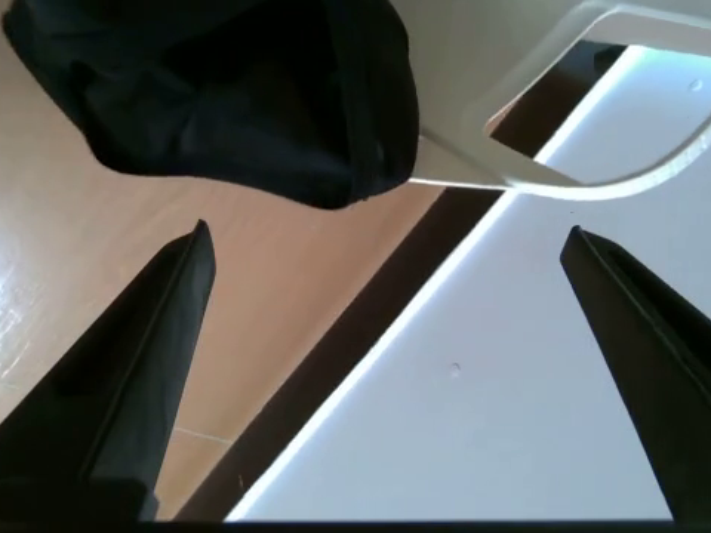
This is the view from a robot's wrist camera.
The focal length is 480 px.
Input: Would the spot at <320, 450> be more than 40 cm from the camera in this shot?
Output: yes
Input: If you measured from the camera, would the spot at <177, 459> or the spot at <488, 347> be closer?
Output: spot at <488, 347>
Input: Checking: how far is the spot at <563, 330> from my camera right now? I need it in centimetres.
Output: 49.8
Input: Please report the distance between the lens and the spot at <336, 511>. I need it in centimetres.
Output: 60.0
